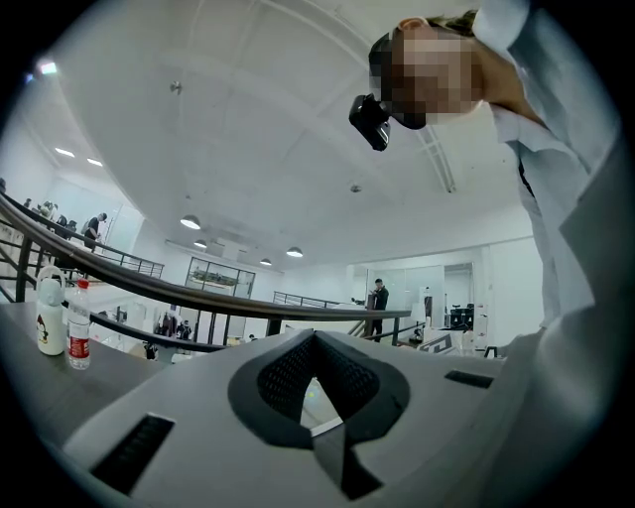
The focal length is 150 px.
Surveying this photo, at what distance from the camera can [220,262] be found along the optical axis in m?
5.731

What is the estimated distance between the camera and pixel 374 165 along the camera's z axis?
2.573 meters

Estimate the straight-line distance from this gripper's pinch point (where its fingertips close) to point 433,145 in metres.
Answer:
2.845

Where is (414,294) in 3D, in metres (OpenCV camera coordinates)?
(3.046, 1.306, 4.231)

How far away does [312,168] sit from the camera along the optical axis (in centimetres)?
292.3

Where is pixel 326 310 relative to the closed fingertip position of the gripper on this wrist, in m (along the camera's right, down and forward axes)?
(0.041, 0.286, 0.751)

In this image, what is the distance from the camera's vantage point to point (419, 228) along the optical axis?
2.912 meters

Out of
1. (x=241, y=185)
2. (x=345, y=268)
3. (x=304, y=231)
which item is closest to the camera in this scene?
(x=241, y=185)

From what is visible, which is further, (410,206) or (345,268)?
(345,268)

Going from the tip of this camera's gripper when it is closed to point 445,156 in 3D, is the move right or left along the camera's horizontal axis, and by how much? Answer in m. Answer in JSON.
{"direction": "right", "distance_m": 2.075}

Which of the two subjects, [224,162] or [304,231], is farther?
[304,231]

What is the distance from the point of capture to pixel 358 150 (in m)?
2.319

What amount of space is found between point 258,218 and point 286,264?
2.387 meters

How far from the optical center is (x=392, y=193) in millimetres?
3127

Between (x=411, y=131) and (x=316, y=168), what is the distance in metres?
1.909

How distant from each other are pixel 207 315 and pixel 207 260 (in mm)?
2883

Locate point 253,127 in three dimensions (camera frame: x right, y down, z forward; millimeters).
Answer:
(-1155, -2239, 2076)

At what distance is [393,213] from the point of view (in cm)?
344.2

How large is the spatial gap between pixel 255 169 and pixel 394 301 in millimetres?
5610

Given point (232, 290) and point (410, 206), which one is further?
point (232, 290)

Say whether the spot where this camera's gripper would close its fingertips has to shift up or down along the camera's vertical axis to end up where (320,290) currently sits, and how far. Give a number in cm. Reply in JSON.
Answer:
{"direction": "down", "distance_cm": 123.5}

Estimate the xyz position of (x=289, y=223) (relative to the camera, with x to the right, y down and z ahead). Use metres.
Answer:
(-1.056, -1.066, 5.272)

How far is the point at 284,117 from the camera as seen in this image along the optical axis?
1.906 metres

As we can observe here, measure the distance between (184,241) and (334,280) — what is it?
20.482 feet

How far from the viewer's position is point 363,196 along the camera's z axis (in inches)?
139.22

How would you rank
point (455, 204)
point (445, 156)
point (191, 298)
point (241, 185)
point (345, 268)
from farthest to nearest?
point (345, 268)
point (241, 185)
point (455, 204)
point (445, 156)
point (191, 298)

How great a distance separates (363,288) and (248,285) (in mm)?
4728
